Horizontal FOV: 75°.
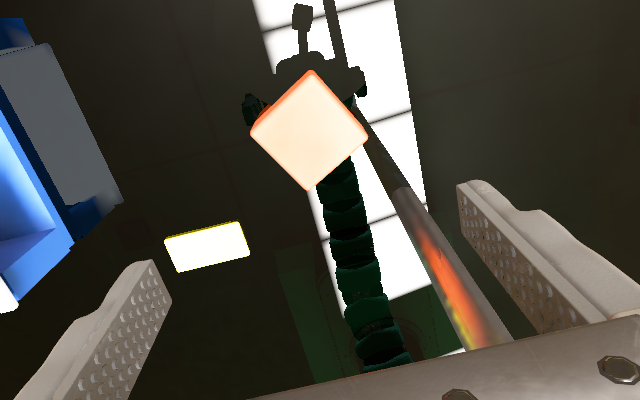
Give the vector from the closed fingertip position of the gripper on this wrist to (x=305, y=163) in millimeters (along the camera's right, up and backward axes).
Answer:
(-5, 40, -116)

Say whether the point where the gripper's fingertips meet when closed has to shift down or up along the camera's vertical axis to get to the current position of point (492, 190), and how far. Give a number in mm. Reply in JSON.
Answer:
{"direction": "up", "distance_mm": 20}

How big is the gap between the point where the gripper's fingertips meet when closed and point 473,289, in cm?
8.8

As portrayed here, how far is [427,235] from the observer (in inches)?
9.46

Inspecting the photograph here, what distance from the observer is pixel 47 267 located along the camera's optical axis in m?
0.282

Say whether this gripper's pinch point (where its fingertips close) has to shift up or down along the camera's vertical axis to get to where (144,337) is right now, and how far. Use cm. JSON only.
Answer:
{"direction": "down", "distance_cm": 2.7}

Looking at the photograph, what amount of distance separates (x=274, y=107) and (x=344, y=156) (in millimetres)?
54

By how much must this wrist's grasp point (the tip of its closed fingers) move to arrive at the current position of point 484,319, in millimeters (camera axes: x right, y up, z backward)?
(72, -32, -18)

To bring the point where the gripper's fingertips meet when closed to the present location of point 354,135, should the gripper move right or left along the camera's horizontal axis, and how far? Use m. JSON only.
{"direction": "right", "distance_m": 0.026}

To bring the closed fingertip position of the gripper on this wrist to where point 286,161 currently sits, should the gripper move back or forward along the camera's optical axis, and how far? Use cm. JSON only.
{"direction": "forward", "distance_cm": 11.5}

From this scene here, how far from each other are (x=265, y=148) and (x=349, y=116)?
0.186ft

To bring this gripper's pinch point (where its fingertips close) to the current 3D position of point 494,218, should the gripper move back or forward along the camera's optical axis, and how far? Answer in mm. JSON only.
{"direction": "back", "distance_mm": 34}

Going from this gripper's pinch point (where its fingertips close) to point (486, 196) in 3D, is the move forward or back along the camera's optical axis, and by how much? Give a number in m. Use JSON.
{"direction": "back", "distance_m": 0.022}

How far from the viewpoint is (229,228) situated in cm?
31.3

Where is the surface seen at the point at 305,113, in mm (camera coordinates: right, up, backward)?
(-9, 53, -256)

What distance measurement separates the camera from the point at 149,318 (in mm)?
139

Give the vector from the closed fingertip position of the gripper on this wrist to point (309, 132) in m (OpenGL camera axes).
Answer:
(-0.002, 0.059, -0.109)

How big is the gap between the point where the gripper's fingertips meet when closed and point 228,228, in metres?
0.174

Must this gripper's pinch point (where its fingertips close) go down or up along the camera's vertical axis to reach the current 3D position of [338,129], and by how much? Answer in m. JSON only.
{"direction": "up", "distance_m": 0.061}

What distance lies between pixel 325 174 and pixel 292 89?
58 millimetres
